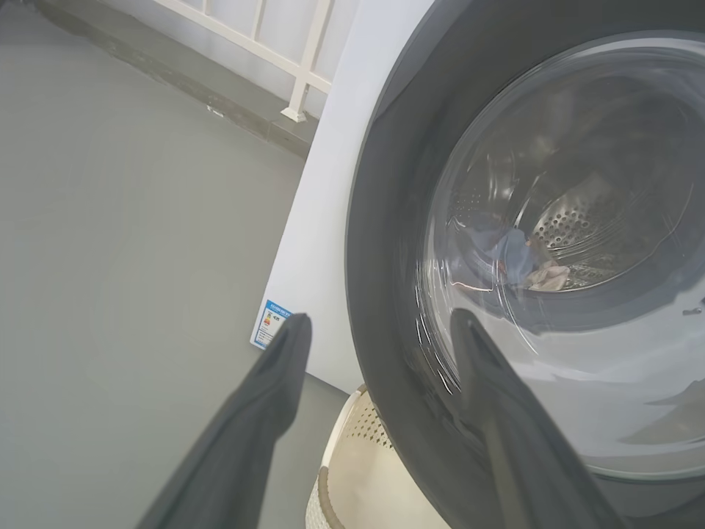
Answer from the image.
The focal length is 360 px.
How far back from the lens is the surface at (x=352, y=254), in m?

It's 0.423m away.

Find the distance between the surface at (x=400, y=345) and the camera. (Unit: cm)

Close to 39.3cm.

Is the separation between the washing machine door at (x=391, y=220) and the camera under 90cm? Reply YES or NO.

YES

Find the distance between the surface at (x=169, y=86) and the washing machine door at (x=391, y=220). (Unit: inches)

That's roughly 45.3in.

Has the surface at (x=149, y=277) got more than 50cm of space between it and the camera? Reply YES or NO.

YES

